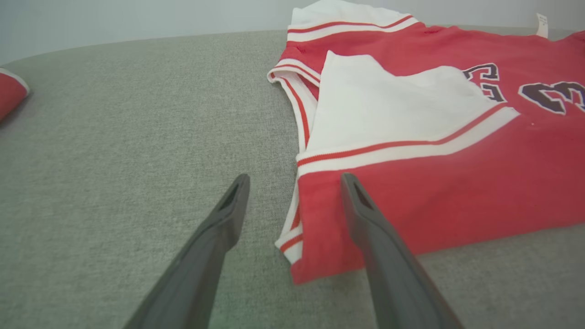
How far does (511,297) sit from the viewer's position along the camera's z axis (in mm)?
107

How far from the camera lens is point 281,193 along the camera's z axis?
133mm

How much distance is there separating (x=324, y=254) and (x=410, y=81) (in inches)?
6.71

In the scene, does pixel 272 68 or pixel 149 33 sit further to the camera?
pixel 149 33

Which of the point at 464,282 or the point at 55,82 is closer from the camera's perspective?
the point at 464,282

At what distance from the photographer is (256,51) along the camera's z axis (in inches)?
8.97

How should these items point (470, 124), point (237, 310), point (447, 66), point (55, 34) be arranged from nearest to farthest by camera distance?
point (237, 310) < point (470, 124) < point (447, 66) < point (55, 34)

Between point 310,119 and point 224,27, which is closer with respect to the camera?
point 310,119

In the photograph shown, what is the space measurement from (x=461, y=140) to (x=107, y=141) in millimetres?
245

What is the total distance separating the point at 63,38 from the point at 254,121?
52.0 cm

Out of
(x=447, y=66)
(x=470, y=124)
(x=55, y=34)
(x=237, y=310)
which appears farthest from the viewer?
(x=55, y=34)

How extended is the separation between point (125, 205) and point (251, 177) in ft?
0.247

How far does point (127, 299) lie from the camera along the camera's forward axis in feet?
0.343

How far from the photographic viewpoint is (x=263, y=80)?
195mm

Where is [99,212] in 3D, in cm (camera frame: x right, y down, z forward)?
(-11.3, 2.2, 12.7)

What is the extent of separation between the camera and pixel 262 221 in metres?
0.124

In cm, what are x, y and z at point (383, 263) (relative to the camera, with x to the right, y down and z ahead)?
(2.8, 2.7, 6.9)

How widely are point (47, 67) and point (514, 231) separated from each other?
0.439 metres

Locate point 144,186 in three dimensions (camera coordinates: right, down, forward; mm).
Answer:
(-92, 7, 136)

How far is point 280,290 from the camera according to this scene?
10.7 centimetres

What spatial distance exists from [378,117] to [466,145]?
0.059m

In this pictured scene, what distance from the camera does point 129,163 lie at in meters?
0.145

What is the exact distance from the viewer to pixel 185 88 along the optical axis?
189mm
